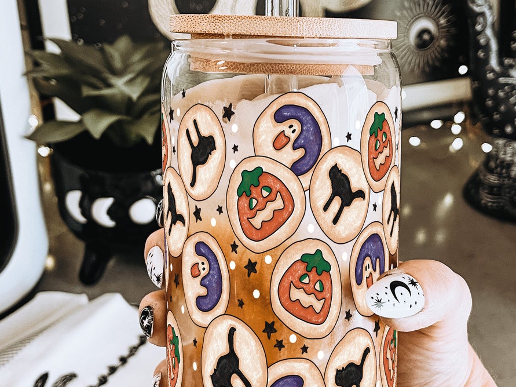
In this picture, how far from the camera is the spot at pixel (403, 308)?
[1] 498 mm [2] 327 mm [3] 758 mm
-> [2]
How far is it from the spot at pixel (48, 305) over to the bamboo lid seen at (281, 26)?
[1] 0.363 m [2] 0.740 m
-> [1]
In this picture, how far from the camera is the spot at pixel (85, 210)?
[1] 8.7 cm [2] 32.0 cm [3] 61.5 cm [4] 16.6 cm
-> [3]
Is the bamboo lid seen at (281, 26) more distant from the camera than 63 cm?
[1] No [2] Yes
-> [1]
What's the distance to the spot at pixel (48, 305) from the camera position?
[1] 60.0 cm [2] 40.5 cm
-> [1]
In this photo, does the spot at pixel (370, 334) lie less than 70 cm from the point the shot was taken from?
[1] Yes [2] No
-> [1]
